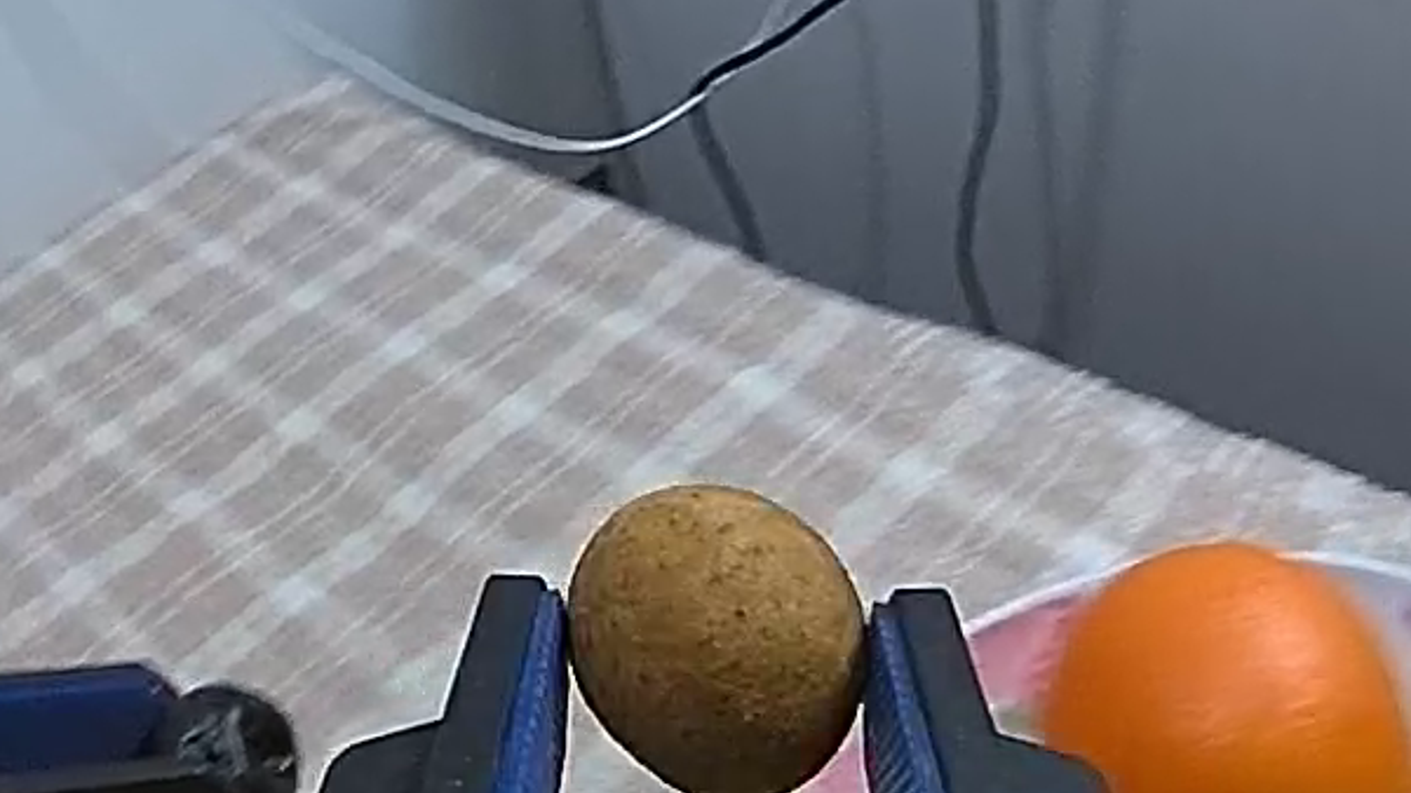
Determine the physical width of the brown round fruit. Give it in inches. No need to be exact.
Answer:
1 inch
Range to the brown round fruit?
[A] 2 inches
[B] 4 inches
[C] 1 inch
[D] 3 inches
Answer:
[B]
